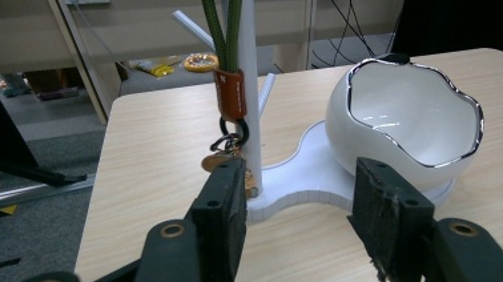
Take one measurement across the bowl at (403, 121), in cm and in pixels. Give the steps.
Actual size: about 13.2 cm
Edges: (328, 103), (481, 141)
Size in the image = sqrt((481 - 328)^2 + (141 - 103)^2) = 158 px
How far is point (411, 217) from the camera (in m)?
0.07
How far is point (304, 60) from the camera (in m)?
1.70
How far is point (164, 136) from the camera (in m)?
0.37
